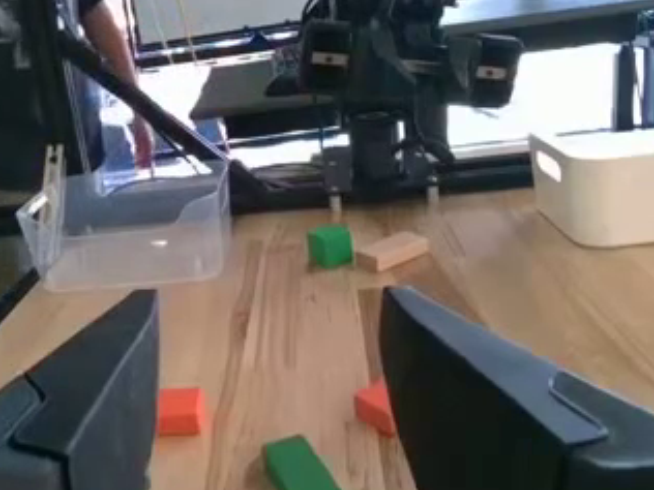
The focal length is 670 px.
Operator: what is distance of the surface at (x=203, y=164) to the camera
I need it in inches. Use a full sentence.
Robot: From where the picture was taken, the surface at (x=203, y=164) is about 28.5 in away.
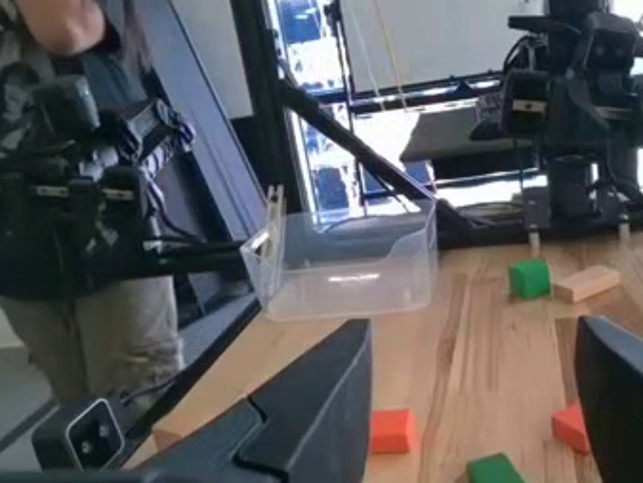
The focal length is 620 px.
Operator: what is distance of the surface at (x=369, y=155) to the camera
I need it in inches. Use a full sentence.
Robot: From where the picture was taken, the surface at (x=369, y=155) is about 30.6 in away.
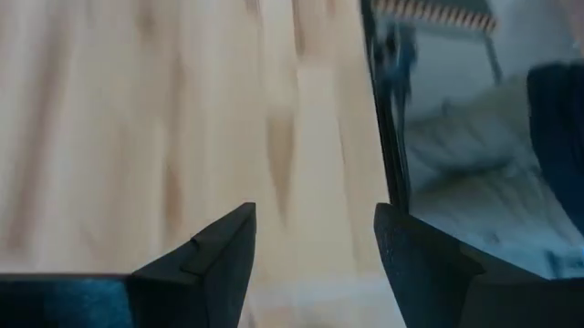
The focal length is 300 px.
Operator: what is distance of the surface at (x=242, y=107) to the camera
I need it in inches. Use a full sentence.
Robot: From where the picture was taken, the surface at (x=242, y=107) is about 11.8 in away.
